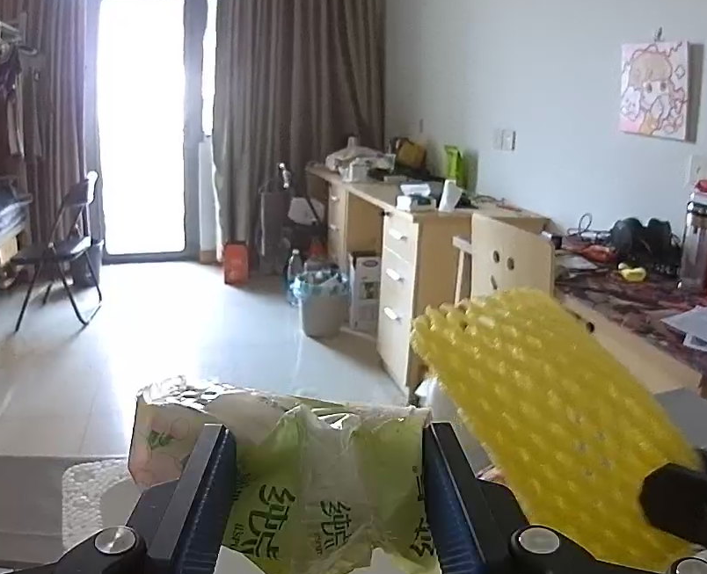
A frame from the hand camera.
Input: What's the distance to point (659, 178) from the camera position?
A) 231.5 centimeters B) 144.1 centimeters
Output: B)
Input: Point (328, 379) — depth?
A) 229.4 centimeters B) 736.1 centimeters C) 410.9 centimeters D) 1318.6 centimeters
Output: A)
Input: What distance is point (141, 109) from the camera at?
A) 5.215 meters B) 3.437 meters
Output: B)
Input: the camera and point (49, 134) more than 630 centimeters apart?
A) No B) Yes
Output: A)
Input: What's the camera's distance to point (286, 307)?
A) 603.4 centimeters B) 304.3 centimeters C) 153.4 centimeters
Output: B)
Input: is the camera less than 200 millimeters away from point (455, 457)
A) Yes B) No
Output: A)
